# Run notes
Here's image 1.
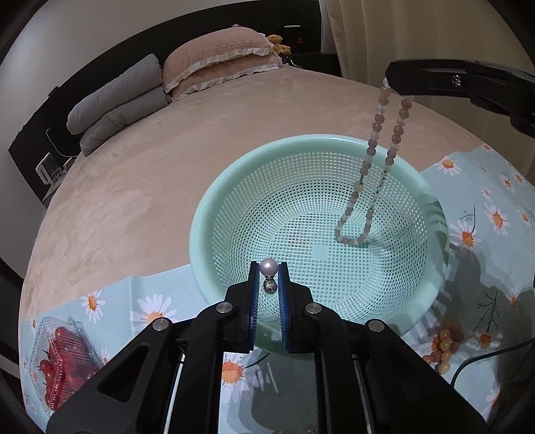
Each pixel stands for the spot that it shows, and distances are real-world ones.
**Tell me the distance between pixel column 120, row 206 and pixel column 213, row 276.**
12.7 inches

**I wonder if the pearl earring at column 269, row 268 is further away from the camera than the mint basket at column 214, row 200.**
no

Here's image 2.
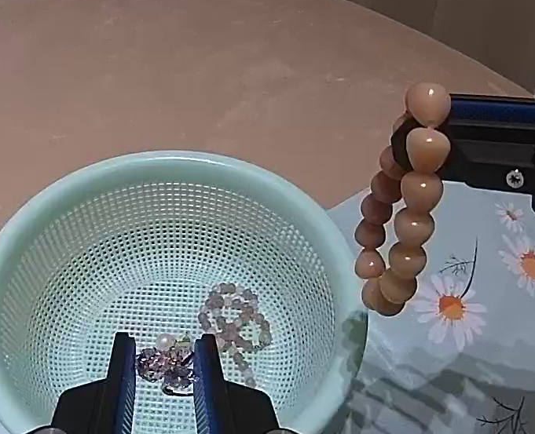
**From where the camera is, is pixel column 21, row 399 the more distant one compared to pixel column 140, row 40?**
no

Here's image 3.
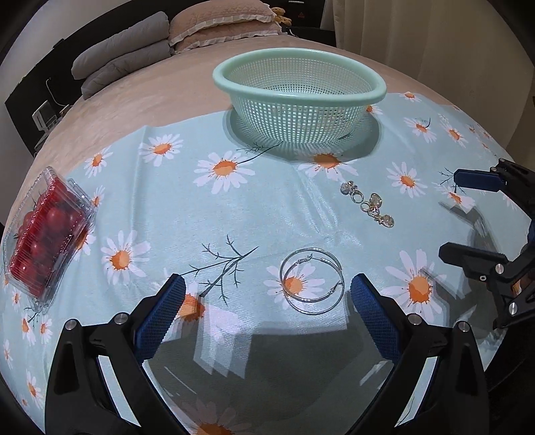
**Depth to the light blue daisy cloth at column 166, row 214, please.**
6.7 inches

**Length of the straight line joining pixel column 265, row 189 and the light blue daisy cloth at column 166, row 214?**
3.6 inches

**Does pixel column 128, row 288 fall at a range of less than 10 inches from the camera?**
yes

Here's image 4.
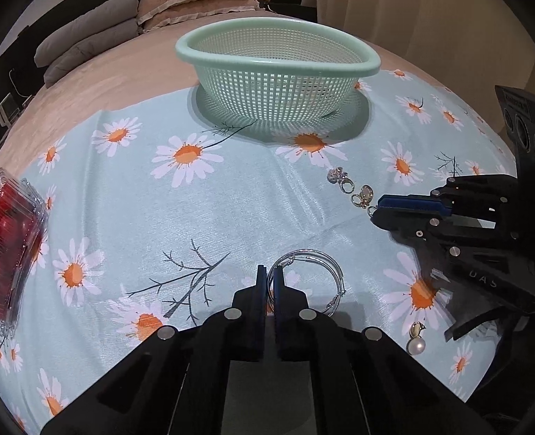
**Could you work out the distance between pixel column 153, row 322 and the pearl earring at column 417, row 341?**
6.4 inches

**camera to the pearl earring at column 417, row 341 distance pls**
3.7 inches

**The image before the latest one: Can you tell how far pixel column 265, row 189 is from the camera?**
7.2 inches

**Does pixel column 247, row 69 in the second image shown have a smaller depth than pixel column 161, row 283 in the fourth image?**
no

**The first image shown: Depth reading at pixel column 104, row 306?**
7.4 inches

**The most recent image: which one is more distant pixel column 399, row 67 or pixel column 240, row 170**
pixel column 399, row 67

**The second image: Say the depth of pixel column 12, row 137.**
16.9 inches

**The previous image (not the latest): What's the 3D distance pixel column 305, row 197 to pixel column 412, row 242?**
4.2 inches

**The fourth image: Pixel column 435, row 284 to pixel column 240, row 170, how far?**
6.6 inches

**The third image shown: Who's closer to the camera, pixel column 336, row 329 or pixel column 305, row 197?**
pixel column 336, row 329

